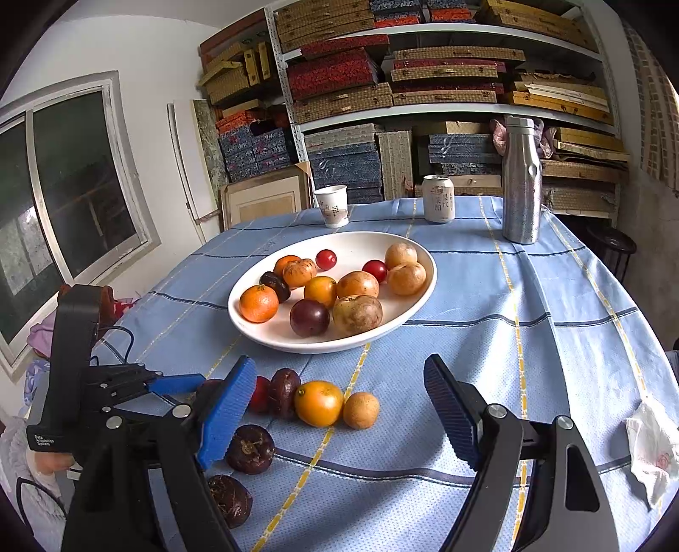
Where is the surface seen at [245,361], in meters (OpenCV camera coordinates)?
(-0.042, 0.031, 0.106)

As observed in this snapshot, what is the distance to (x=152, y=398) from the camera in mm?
228

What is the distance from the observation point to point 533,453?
0.056m

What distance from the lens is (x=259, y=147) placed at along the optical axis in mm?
1421

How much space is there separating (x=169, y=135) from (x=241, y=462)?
5.640 ft

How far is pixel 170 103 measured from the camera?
3.391 feet

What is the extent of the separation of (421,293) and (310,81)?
1.288 meters

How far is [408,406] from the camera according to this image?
0.607 feet

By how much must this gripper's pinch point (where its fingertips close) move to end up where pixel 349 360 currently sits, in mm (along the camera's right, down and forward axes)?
(6, 30, 112)

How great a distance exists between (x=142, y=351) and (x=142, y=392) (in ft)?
0.605

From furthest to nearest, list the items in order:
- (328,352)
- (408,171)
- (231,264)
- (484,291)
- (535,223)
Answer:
(408,171) → (231,264) → (535,223) → (484,291) → (328,352)

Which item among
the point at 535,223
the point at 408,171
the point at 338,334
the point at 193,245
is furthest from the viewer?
the point at 193,245

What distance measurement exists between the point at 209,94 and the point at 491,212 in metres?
1.821

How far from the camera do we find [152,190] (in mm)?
1109

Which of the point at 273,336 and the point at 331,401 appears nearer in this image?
the point at 331,401

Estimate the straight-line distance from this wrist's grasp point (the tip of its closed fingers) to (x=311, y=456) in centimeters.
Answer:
9.5

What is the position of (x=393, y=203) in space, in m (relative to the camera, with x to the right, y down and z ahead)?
(0.127, -0.211, 0.605)

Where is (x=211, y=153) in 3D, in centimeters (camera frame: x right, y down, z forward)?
(-87.0, -91.0, 142.5)

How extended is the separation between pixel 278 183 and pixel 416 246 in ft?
4.104

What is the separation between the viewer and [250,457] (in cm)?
14.8

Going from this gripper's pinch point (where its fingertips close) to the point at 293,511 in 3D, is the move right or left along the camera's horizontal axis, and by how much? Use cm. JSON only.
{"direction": "left", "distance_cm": 3.3}

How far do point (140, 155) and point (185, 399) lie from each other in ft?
4.860

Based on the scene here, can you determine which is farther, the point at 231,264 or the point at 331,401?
the point at 231,264

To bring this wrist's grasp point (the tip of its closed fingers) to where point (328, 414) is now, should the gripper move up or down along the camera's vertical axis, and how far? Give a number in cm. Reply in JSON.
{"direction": "down", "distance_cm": 5.2}

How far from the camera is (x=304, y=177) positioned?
1319mm

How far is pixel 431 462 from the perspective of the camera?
129 mm

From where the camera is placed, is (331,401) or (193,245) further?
(193,245)
